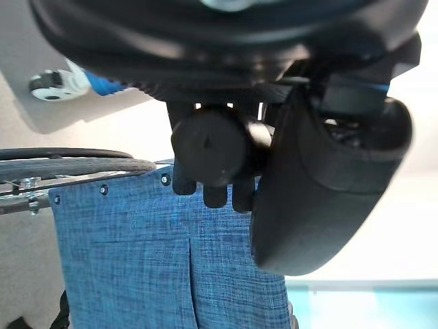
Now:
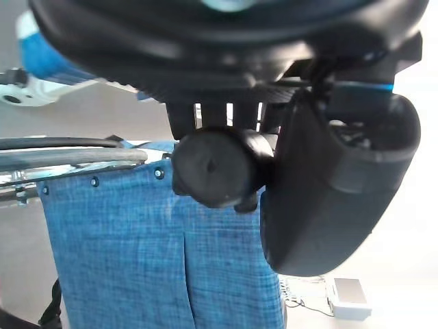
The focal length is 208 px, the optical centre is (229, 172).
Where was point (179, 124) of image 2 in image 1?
on the gripper
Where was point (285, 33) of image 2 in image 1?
on the gripper
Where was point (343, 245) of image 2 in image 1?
on the gripper
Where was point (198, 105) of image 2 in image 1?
on the gripper
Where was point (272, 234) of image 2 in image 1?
on the gripper
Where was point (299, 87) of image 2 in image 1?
on the gripper
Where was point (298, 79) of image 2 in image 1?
on the gripper
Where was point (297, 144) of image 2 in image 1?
on the gripper
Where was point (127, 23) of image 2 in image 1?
on the gripper
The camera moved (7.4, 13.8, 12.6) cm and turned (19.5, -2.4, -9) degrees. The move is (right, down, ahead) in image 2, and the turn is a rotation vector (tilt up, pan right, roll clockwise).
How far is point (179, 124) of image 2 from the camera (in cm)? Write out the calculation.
Match in image 1: it moves with the camera, so can't triangulate
Estimated depth ≈ 11.3 cm
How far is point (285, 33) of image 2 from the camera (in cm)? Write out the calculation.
Match in image 1: it moves with the camera, so can't triangulate
Estimated depth ≈ 4.2 cm
